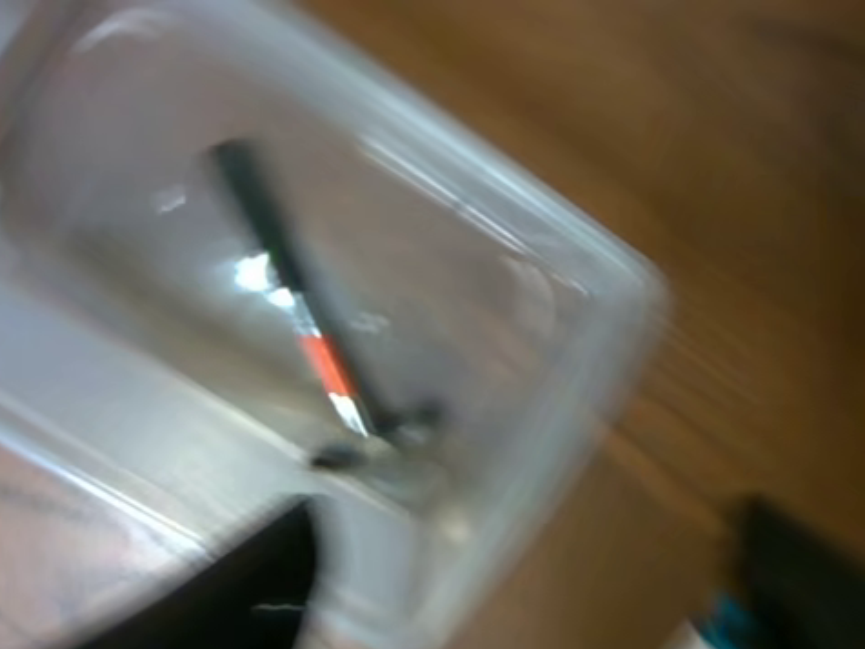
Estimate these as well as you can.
Seen from the camera, the container located at [128, 369] lies at a depth of 306 millimetres.
From the hand's current position, the container located at [128, 369] is to the left.
